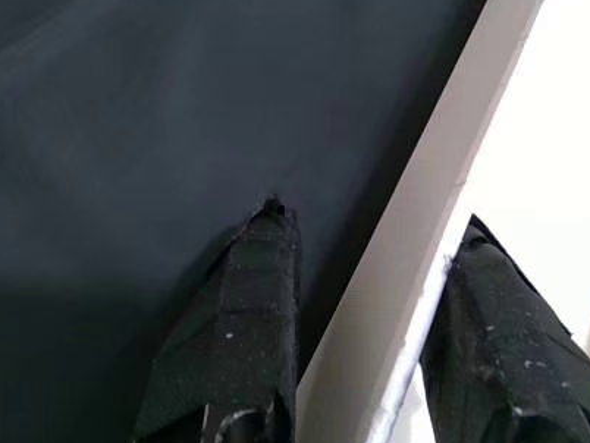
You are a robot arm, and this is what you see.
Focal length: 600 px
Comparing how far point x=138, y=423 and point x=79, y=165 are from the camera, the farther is point x=79, y=165.
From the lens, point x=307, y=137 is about 11.2 cm away.
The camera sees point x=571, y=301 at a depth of 16.2 cm.
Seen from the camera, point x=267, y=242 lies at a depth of 9.1 cm.
